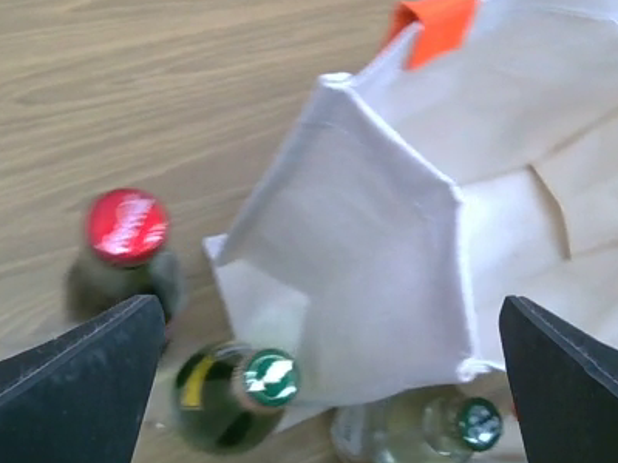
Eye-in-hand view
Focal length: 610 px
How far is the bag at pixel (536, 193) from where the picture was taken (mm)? 575 mm
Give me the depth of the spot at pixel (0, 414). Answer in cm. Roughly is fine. 9 cm
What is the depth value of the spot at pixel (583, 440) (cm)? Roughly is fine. 9 cm
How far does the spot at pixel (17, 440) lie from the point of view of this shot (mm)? 89 mm
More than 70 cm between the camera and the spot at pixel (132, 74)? No
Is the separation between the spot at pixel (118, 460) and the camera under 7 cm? No
